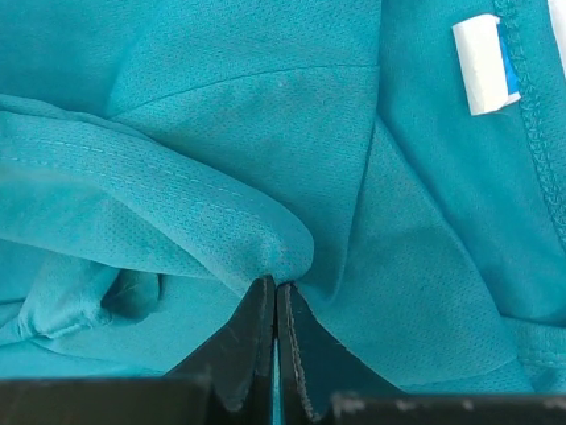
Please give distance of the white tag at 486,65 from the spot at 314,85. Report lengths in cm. about 4.7 cm
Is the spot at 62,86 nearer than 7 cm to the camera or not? no
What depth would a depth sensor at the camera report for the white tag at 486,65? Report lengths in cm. about 14.2 cm
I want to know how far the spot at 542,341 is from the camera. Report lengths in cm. about 15.7 cm
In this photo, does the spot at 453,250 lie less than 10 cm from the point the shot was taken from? no
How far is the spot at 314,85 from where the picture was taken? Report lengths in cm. about 15.2 cm
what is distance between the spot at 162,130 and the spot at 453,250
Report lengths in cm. about 9.6 cm
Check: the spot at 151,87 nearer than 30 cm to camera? yes
